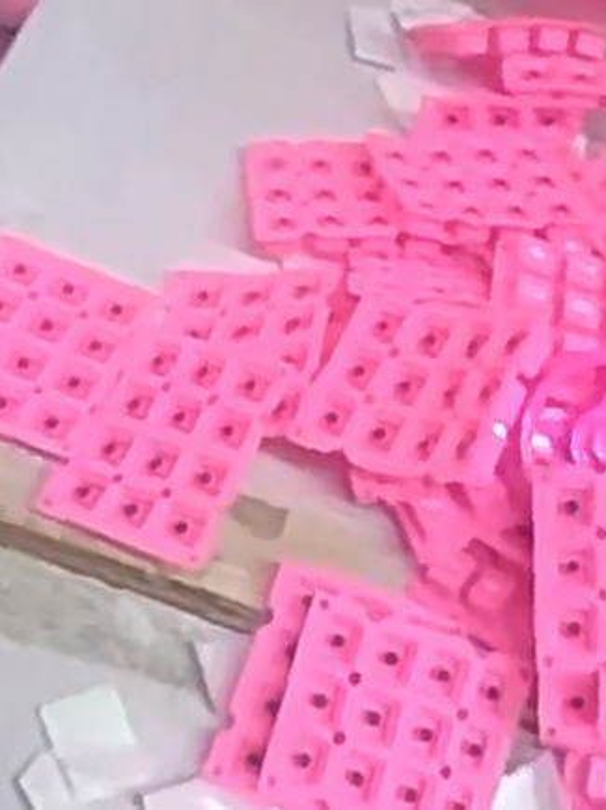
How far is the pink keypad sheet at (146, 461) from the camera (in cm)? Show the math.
Edge pixels: (208, 343), (115, 542)
True size ≈ 5.8 cm
Apparent size = sqrt((208 - 115)^2 + (542 - 343)^2) = 220 px
Focal length ≈ 1460 px
Distance = focal length * true size / apparent size = 1460 * 5.8 / 220 = 38.5 cm
